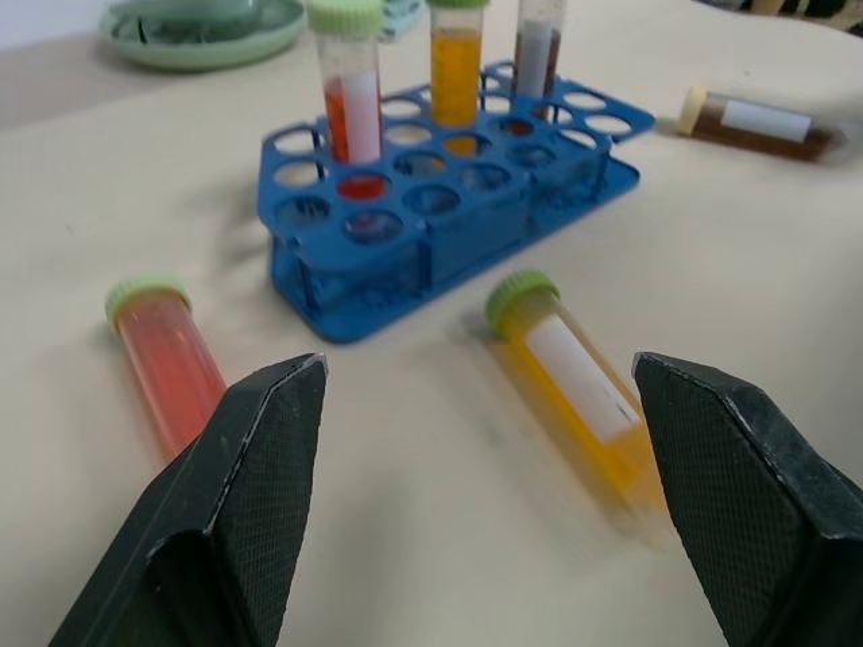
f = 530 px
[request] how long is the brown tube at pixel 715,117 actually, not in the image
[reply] 10.8 centimetres
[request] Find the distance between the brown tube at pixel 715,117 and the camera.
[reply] 38.3 centimetres
